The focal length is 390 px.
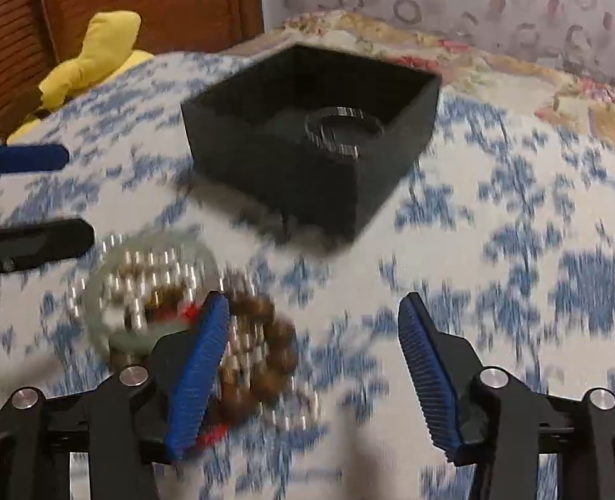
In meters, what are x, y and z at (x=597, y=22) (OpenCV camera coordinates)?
(1.454, -1.076, 1.258)

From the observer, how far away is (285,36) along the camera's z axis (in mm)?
1165

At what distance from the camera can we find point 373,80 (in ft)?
0.88

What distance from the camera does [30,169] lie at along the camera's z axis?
0.19 m

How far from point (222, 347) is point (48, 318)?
0.14m

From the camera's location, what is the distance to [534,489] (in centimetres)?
4.9

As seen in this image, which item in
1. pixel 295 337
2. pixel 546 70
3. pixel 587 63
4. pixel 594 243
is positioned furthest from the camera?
pixel 587 63

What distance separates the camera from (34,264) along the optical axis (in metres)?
0.12

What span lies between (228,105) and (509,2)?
1951 mm

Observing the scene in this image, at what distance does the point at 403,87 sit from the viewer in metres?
0.26

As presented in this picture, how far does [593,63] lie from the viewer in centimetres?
141.5

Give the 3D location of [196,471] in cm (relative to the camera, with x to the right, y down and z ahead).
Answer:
(-4.5, 9.3, 13.7)

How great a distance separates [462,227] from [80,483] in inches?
9.66

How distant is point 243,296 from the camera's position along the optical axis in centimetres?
17.7

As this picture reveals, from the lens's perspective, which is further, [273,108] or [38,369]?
[273,108]

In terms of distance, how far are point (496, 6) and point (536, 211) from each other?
1.92 m

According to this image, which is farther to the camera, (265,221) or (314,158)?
(265,221)

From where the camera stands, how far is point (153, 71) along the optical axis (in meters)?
0.42

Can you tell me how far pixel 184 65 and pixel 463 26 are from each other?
1.83m

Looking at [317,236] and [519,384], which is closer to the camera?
[519,384]

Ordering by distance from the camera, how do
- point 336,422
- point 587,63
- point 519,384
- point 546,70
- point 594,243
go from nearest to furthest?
point 519,384 < point 336,422 < point 594,243 < point 546,70 < point 587,63

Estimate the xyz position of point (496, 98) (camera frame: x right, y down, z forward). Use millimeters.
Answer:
(524, -404, 915)

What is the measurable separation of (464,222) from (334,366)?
4.72 inches
